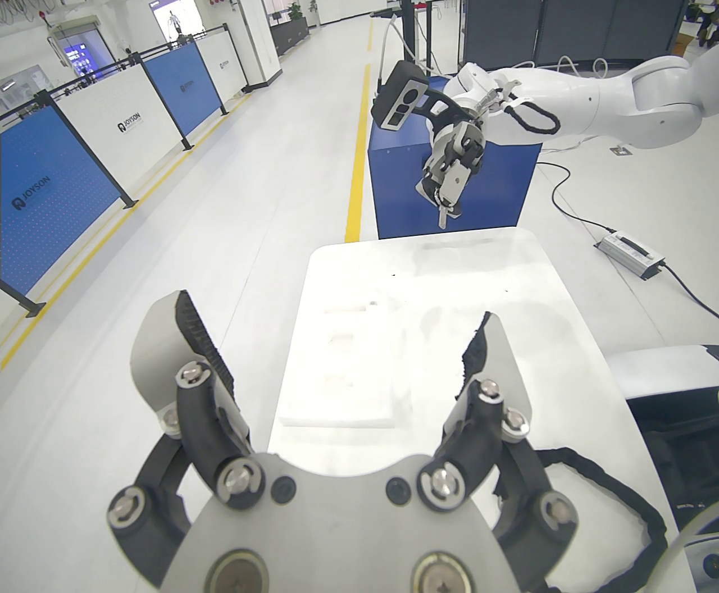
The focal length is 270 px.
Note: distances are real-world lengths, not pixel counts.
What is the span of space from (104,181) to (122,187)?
0.584ft

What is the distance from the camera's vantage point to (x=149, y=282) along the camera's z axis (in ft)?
6.225

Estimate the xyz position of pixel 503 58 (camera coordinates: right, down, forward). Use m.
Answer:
(1.918, -2.928, 3.012)

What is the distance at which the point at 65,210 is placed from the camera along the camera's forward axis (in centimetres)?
221.5

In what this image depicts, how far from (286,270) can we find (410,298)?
1186 millimetres

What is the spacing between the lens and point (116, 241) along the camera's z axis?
7.897ft

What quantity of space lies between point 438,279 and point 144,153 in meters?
3.933

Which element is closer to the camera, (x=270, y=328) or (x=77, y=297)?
(x=270, y=328)

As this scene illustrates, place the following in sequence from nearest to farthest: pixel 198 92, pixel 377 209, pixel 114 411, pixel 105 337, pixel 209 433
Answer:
pixel 209 433
pixel 377 209
pixel 114 411
pixel 105 337
pixel 198 92

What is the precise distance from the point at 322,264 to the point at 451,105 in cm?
49.0

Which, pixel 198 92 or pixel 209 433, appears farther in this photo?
pixel 198 92

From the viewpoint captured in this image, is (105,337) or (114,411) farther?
(105,337)

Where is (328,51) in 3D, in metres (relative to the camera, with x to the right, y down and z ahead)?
(-0.356, -5.644, 5.803)

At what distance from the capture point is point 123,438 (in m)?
1.177

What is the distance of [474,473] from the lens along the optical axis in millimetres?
65

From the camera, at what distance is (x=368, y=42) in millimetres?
5477

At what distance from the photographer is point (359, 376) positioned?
0.485 m

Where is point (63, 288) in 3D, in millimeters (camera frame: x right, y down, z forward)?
(-2342, -104, 2094)

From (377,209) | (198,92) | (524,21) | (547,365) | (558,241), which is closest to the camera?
(547,365)

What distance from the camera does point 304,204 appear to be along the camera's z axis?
2130mm

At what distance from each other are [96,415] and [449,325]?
1729 mm

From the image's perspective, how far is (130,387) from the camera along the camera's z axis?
1352mm

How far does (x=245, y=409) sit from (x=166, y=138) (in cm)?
388.6
